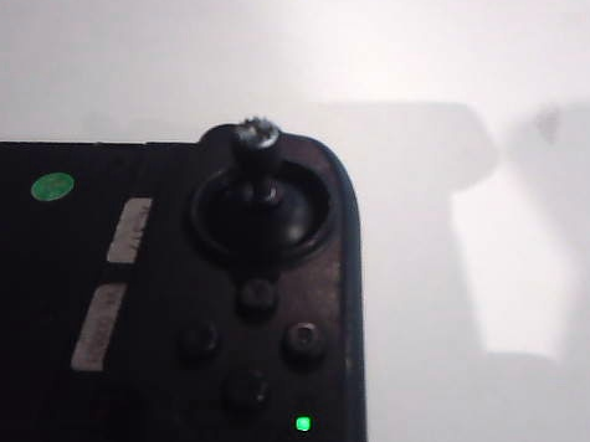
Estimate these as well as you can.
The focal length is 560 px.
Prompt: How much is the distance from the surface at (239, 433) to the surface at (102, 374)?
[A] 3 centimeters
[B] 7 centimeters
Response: A

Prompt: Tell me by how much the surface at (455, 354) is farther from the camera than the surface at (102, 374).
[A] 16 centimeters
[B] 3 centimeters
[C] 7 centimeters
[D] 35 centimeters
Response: B

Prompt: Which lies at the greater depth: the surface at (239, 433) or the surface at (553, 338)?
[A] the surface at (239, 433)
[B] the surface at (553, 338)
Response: B

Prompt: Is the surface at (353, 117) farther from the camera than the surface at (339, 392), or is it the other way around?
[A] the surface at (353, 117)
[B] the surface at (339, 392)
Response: A

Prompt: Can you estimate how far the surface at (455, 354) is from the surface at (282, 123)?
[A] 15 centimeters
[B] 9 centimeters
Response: B

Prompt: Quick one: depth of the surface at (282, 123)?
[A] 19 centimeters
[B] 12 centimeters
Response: A

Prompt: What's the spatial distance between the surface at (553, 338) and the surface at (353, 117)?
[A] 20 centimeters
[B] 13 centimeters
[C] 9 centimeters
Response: C

